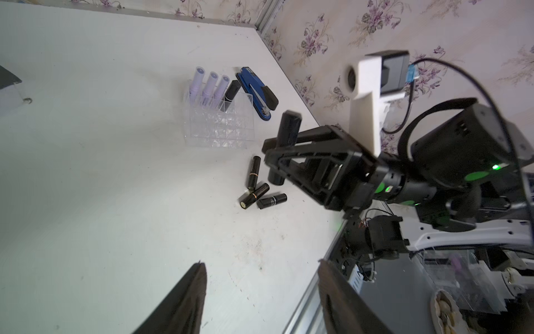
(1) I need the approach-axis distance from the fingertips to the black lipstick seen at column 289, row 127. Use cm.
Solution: 11.7
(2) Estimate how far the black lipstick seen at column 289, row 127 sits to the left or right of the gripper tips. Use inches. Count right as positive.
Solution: 1.0
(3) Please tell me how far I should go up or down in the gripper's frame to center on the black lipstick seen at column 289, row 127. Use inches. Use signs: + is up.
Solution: 1.4
